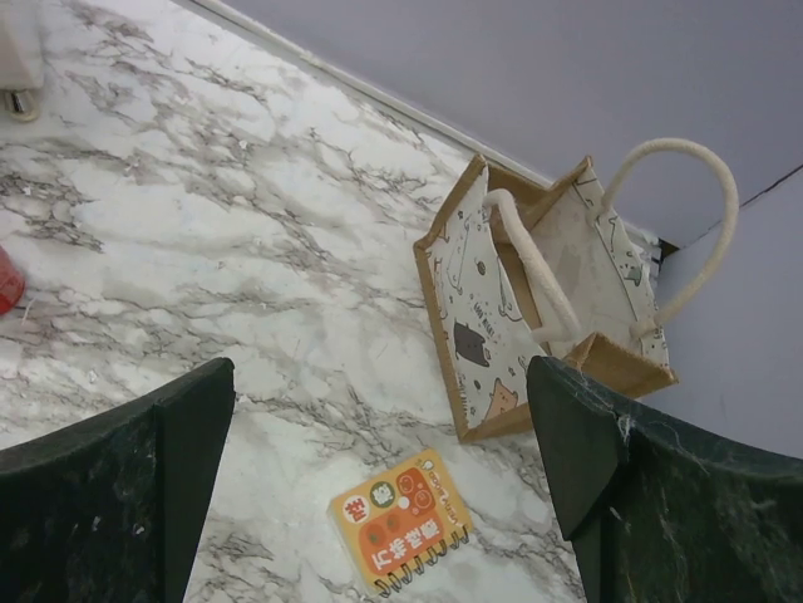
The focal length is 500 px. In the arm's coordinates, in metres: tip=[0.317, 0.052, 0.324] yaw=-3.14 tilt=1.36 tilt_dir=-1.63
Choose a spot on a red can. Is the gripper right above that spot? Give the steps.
Red can: pixel (13, 282)
Going straight down, the gripper lands at: (289, 486)
Offset right in the image: about -0.234 m
Offset up in the image: about 0.144 m
Image right, in the arm's axes = (cos(yaw), sin(yaw)) = (cos(-3.14), sin(-3.14)) = (-1.000, -0.002)
Image up, in the arm's axes = (-sin(yaw), cos(yaw)) = (0.002, -1.000)
Move = offset right * image right + offset up * image up = -0.234 * (-1.000, -0.002) + 0.144 * (0.002, -1.000) = (0.234, -0.144) m
Target = tip + move = (0.317, 0.052) + (0.234, -0.144) = (0.551, -0.092) m
Length of the move = sqrt(0.234^2 + (-0.144)^2) = 0.275 m
Lined up (within 0.02 m)? 0.275 >= 0.02, so no
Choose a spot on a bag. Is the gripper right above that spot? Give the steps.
Bag: pixel (531, 269)
Going straight down, the gripper lands at: (289, 486)
Offset right in the image: about 0.106 m
Offset up in the image: about 0.092 m
Image right, in the arm's axes = (cos(yaw), sin(yaw)) = (cos(-3.14), sin(-3.14)) = (-1.000, -0.002)
Image up, in the arm's axes = (-sin(yaw), cos(yaw)) = (0.002, -1.000)
Move = offset right * image right + offset up * image up = 0.106 * (-1.000, -0.002) + 0.092 * (0.002, -1.000) = (-0.106, -0.092) m
Target = tip + move = (0.317, 0.052) + (-0.106, -0.092) = (0.211, -0.040) m
Length of the move = sqrt((-0.106)^2 + (-0.092)^2) = 0.140 m
Lined up (within 0.02 m)? 0.140 >= 0.02, so no
